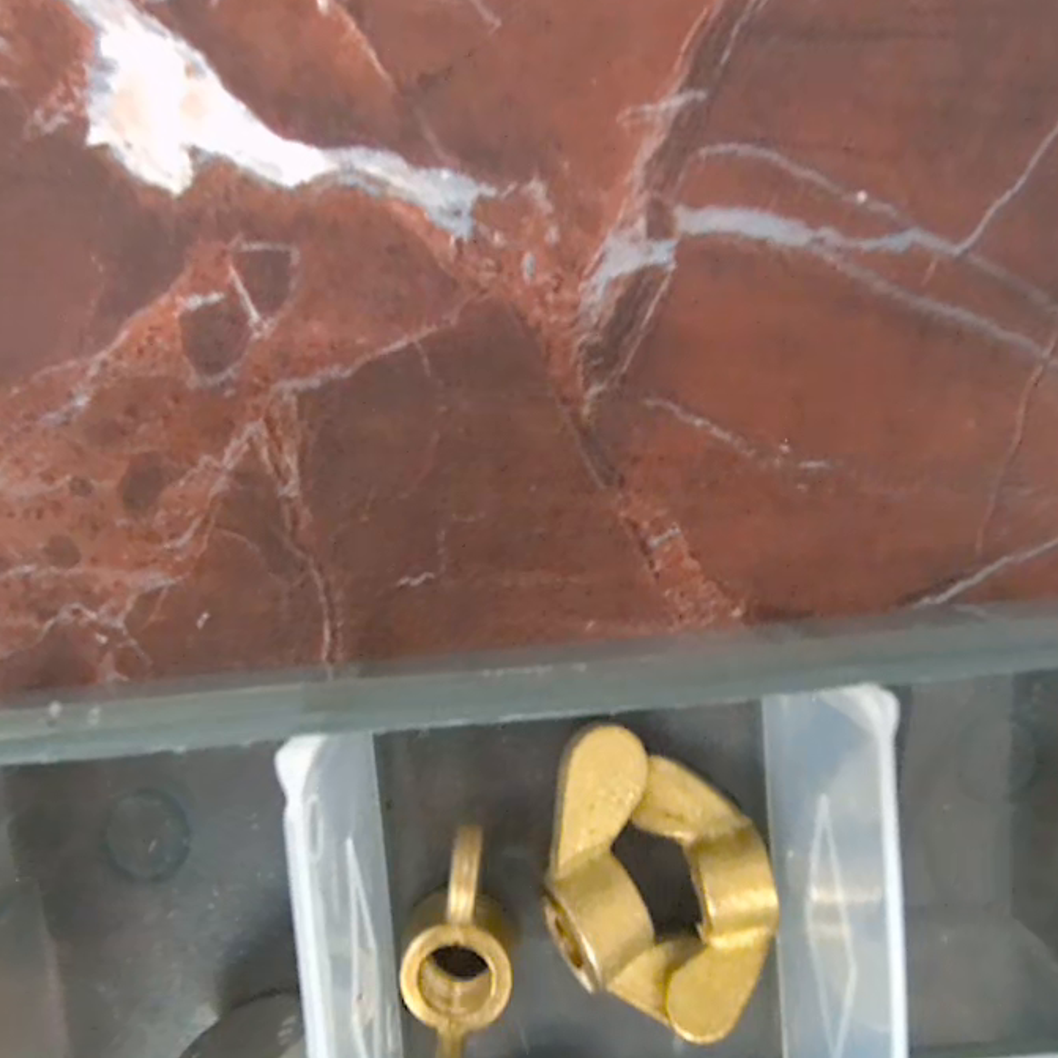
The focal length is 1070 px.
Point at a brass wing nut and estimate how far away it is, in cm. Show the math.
Position in the image: (683, 978)
Edges: (555, 829), (770, 946)
Apparent size = √((770 − 555)² + (946 − 829)²) = 245 px
Actual size ≈ 3.7 cm
Depth = focal length × actual size / apparent size = 1070 × 3.7 / 245 = 16.2 cm
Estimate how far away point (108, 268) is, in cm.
17.0
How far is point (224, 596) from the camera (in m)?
0.174
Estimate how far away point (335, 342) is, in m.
0.171
